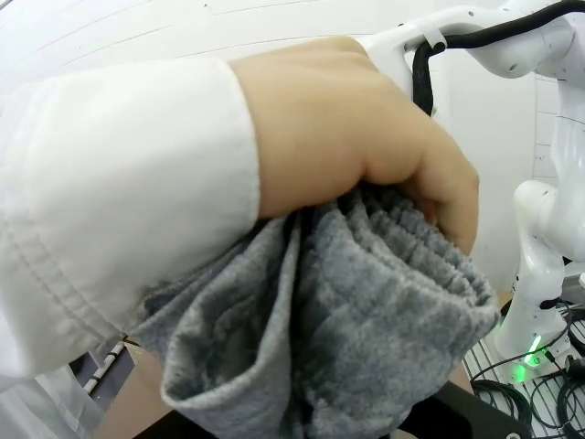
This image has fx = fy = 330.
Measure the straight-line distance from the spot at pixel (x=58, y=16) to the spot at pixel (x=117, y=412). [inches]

85.6 inches

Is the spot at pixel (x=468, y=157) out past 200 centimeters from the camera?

No

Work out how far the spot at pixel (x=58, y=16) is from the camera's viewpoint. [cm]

136.6 centimeters

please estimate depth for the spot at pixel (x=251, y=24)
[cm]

142.7 centimeters

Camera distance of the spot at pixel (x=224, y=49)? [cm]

147.8 centimeters

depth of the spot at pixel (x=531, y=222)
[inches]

20.8 inches

